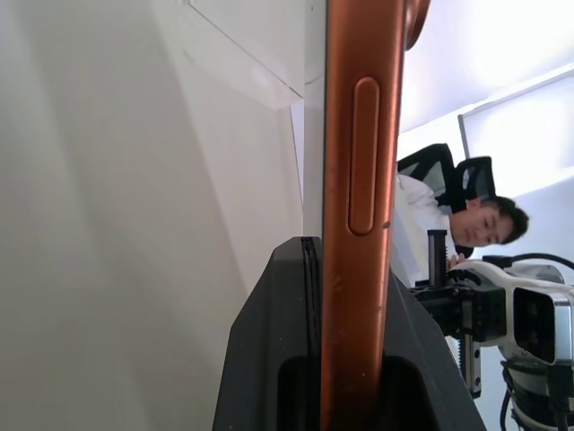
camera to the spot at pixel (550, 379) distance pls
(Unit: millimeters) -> 227 mm.
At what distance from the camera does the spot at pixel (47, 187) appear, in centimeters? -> 9.6 cm.
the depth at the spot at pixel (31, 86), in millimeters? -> 102 mm.
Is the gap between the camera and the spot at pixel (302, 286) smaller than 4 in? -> Yes.
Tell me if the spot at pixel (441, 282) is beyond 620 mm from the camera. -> No.
